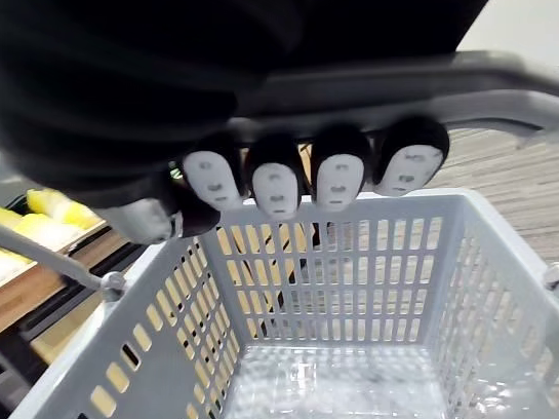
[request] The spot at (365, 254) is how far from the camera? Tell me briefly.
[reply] The estimated depth of the spot at (365, 254) from the camera is 29.6 centimetres.
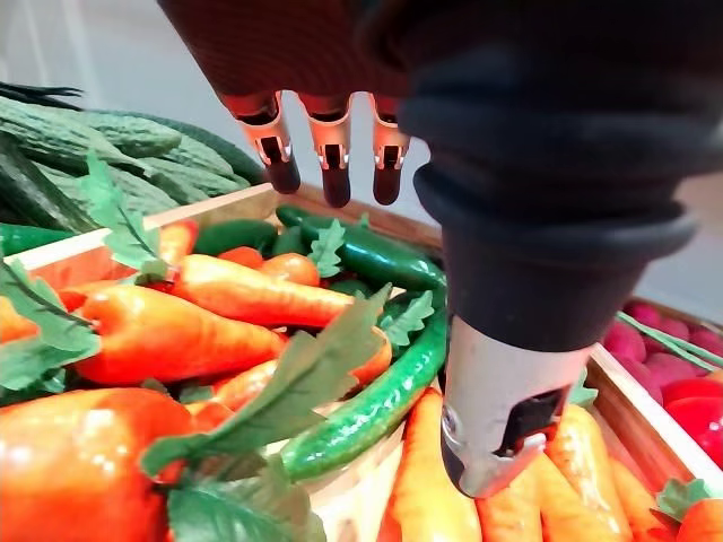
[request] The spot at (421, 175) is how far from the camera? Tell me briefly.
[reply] The estimated depth of the spot at (421, 175) from the camera is 6.7 centimetres.
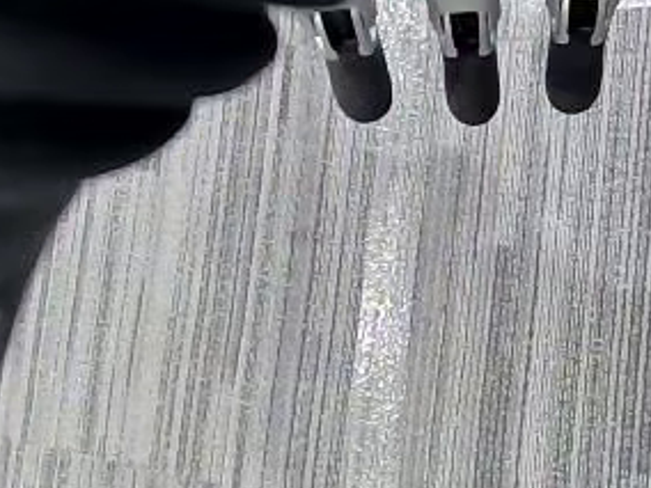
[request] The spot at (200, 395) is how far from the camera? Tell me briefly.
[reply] The estimated depth of the spot at (200, 395) from the camera is 71.3 centimetres.
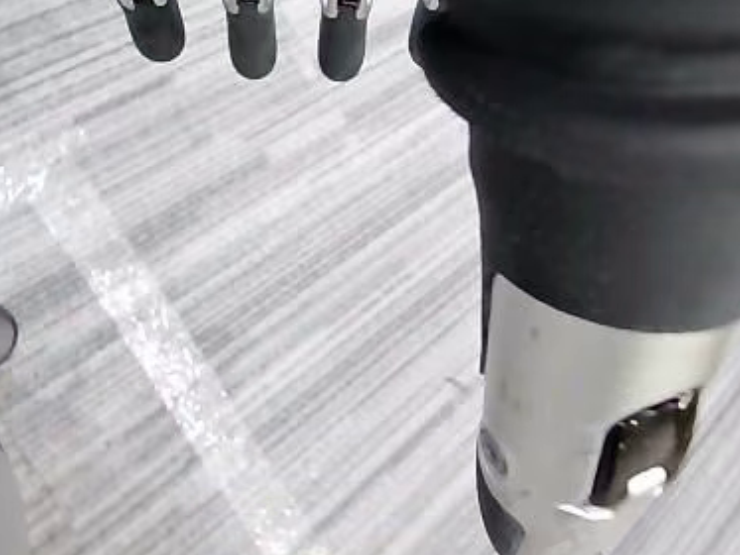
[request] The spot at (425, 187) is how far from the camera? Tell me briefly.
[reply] The estimated depth of the spot at (425, 187) from the camera is 71.3 centimetres.
